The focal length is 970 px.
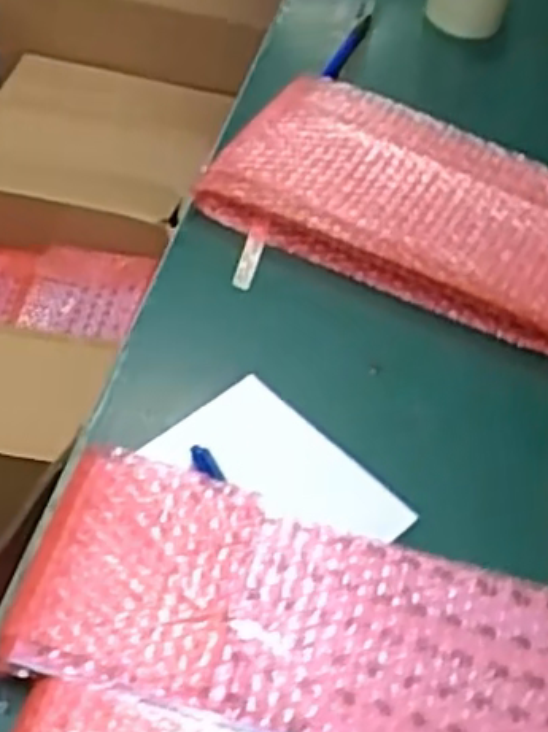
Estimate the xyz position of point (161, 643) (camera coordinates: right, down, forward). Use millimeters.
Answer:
(-56, 139, 474)

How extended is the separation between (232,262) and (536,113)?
1.311ft

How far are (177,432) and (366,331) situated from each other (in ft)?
0.548

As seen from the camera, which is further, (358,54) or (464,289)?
(358,54)

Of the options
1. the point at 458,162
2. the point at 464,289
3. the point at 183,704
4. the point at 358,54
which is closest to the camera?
the point at 183,704

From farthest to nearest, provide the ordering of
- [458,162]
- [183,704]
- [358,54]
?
[358,54], [458,162], [183,704]

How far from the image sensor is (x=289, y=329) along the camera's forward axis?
697mm

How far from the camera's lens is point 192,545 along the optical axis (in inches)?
19.88

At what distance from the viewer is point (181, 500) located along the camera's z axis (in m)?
0.517

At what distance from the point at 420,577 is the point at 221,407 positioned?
178 mm

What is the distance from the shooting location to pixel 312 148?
2.475 feet

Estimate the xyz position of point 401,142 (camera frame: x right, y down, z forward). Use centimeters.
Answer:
(9.7, -17.1, 77.0)

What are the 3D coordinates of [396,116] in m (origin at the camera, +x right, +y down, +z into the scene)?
(0.096, -0.195, 0.791)

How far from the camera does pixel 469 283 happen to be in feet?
2.259

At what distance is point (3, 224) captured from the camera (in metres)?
1.314

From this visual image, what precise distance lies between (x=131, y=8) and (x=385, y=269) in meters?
1.076

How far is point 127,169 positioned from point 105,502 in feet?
3.442

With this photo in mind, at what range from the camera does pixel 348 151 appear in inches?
29.75

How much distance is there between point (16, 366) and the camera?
1149 millimetres

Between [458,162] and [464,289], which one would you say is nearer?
[464,289]

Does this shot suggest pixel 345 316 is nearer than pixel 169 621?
No

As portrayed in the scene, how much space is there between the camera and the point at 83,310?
1.247 m

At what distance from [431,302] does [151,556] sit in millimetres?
306
